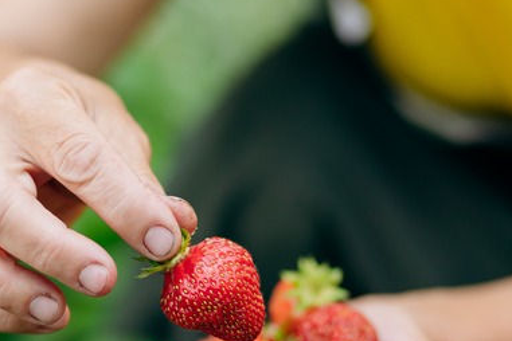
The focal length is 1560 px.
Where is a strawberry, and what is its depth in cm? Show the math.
Position in the image: (212, 290)
Edge pixels: (172, 258), (262, 329)
Apparent span = √((262 − 172)² + (329 − 258)²) = 115 px
Physical span ≈ 4.1 cm
Distance = focal length × physical span / apparent span = 1560 × 4.1 / 115 = 55.6 cm
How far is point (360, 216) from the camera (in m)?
0.86
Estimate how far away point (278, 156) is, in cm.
87.5
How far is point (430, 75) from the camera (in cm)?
86.5
